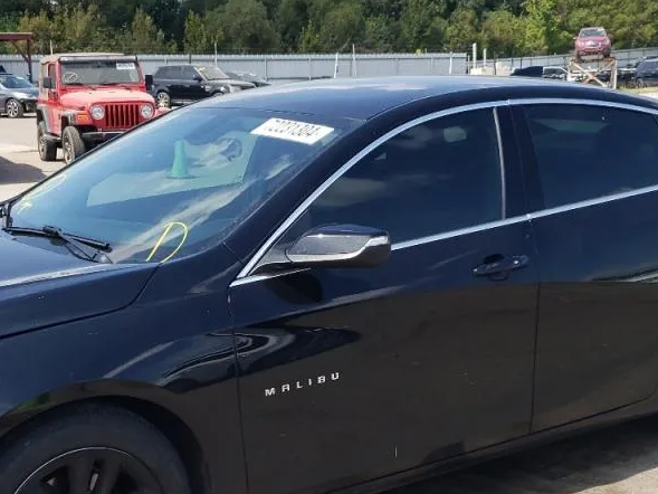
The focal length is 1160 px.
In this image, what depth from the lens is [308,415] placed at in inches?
154

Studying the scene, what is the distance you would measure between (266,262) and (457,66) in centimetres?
5261

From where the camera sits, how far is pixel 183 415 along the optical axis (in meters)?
3.61

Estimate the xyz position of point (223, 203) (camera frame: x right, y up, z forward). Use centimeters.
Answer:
(-37, 15, 408)

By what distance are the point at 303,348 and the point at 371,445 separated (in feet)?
1.62

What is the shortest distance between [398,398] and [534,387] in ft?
2.32

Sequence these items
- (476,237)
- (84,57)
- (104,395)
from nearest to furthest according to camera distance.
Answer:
(104,395) < (476,237) < (84,57)

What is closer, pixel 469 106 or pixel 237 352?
pixel 237 352

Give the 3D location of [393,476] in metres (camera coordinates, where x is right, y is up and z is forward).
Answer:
(0.24, -0.84, 4.21)

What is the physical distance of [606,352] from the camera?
4818 millimetres

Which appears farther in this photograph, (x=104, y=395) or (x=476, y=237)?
(x=476, y=237)

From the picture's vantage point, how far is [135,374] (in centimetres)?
348

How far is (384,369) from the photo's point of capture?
4081mm

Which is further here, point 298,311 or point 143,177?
point 143,177

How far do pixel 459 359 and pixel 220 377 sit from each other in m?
1.03

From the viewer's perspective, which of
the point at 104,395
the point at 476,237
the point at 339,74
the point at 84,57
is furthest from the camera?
the point at 339,74

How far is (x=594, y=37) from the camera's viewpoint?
61554 millimetres

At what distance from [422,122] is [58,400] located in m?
1.84

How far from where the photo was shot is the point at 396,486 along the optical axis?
426cm

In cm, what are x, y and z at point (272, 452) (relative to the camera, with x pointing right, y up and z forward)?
(-19, -68, 383)

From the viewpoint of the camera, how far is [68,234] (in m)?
4.25

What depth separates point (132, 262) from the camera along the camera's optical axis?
3.81 meters

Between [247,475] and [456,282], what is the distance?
3.53ft
